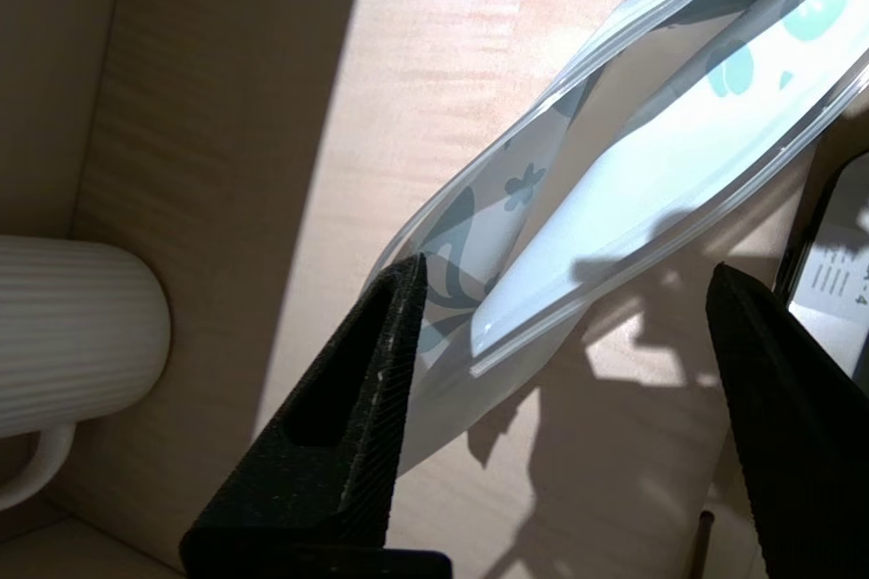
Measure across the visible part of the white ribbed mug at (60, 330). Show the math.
Physical size ≈ 11.4 cm
Edge pixels: (60, 240), (60, 468)
Apparent size = 468 - 240 = 228 px
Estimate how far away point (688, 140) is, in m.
0.128
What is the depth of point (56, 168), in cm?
30.9
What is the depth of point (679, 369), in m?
0.233
